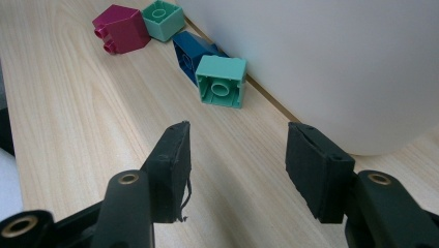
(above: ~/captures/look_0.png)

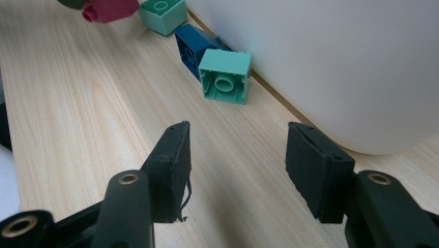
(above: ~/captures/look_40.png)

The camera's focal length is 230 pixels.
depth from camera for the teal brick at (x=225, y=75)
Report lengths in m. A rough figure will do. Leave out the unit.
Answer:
0.15
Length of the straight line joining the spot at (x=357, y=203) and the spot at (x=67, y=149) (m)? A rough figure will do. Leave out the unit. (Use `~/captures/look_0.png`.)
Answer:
0.18
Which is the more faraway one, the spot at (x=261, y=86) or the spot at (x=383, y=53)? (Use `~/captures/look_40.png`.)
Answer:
spot at (x=261, y=86)
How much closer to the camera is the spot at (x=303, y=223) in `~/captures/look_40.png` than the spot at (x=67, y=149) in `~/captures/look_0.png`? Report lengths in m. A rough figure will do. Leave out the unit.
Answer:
0.04
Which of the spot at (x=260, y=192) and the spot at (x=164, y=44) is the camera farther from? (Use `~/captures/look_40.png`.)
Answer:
spot at (x=164, y=44)
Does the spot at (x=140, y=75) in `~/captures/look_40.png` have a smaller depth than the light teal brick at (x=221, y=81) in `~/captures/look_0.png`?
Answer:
No.
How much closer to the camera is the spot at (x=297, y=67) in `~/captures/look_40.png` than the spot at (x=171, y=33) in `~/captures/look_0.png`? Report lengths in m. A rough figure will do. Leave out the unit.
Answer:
0.09
